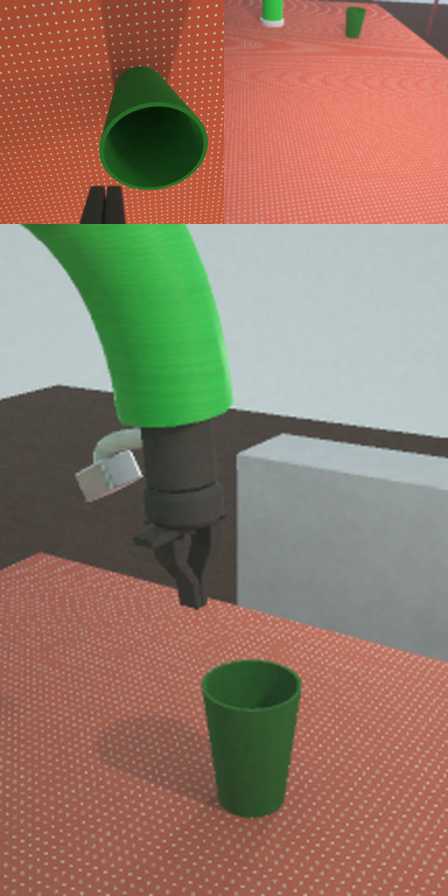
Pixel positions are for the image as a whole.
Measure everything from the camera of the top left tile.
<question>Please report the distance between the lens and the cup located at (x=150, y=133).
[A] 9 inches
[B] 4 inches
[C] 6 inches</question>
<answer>[A] 9 inches</answer>
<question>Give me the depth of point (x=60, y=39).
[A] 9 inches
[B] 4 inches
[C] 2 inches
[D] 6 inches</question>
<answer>[A] 9 inches</answer>
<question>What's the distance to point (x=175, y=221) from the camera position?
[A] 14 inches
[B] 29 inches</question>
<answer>[A] 14 inches</answer>
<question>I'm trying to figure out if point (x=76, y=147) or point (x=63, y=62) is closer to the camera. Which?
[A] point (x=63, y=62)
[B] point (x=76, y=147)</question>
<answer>[A] point (x=63, y=62)</answer>
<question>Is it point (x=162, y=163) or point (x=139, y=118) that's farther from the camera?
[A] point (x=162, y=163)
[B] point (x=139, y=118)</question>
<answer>[B] point (x=139, y=118)</answer>
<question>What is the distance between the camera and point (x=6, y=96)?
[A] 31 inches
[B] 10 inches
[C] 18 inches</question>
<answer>[B] 10 inches</answer>
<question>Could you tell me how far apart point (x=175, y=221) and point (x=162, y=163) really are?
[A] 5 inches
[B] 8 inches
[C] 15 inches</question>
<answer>[B] 8 inches</answer>
